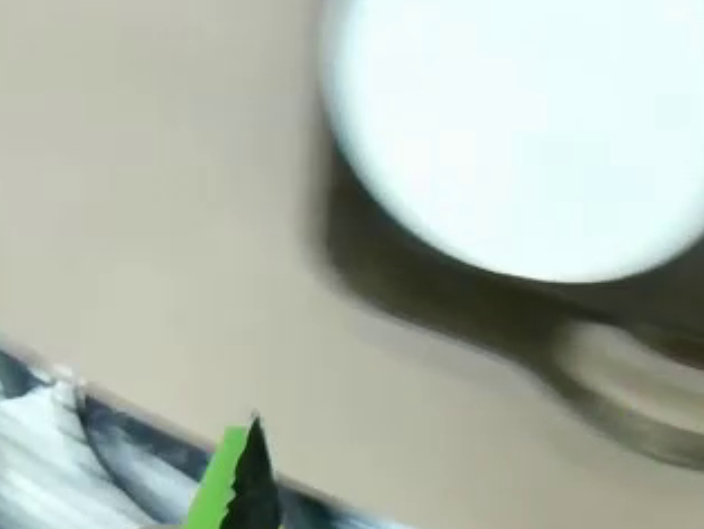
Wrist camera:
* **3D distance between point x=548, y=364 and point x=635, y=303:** 0.039 m.
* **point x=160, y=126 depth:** 0.346 m.
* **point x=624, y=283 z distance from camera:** 0.281 m.
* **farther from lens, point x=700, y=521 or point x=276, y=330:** Point x=276, y=330.
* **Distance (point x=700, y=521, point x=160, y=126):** 0.285 m.
